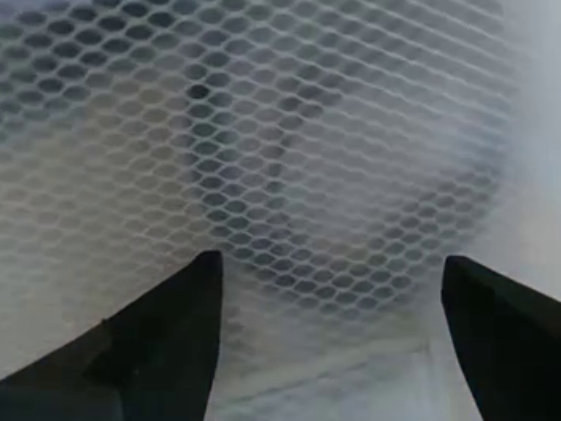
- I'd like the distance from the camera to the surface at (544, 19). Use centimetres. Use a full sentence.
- The estimated depth of the surface at (544, 19) from the camera is 11.8 cm.
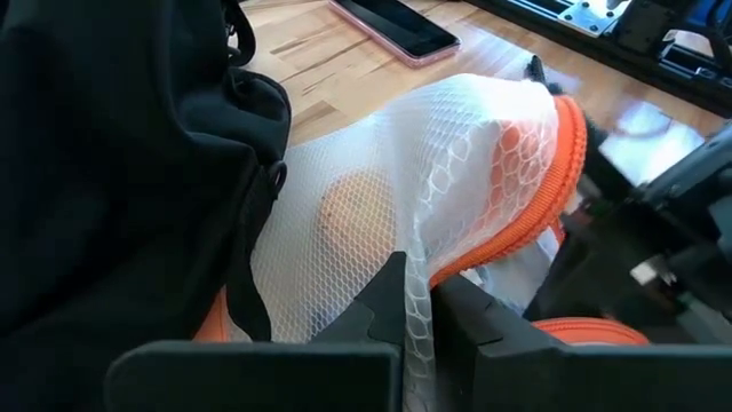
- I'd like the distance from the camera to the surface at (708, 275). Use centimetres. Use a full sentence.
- The estimated depth of the surface at (708, 275) from the camera is 13.7 cm.
